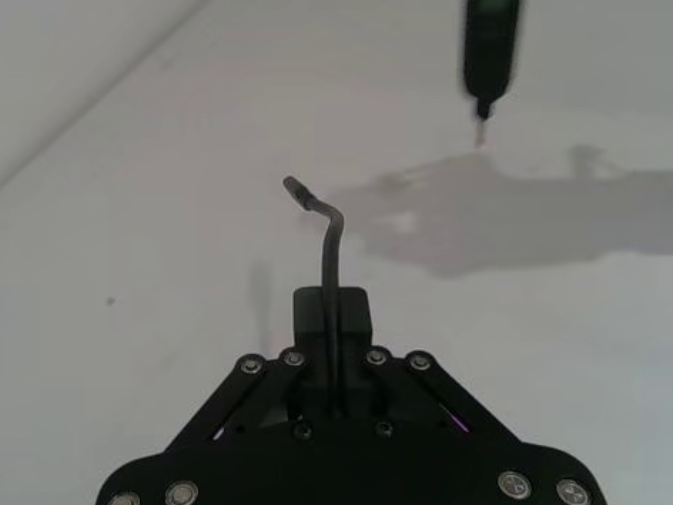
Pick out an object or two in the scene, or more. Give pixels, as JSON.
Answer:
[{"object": "cable", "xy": [332, 228]}]

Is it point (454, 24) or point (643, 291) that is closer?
point (643, 291)

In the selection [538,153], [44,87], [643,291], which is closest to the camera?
[643,291]

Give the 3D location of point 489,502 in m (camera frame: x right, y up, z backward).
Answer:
(0.028, -0.046, -0.103)

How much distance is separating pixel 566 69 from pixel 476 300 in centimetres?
22.2

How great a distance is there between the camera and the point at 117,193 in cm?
41.9

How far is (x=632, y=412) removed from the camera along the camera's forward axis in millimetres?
255

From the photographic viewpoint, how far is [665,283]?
0.294 meters

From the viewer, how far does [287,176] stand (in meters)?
0.398

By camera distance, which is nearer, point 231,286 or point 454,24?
point 231,286

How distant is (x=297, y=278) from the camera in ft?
1.103

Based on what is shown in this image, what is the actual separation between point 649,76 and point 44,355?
0.442 m

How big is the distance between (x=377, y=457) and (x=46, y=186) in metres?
0.418

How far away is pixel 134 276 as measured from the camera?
359mm

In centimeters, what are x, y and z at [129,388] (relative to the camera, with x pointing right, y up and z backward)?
(-11.5, -7.5, -30.4)

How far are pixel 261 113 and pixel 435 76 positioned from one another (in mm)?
141

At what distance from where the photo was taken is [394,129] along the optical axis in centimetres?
41.3

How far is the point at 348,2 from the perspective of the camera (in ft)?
1.823
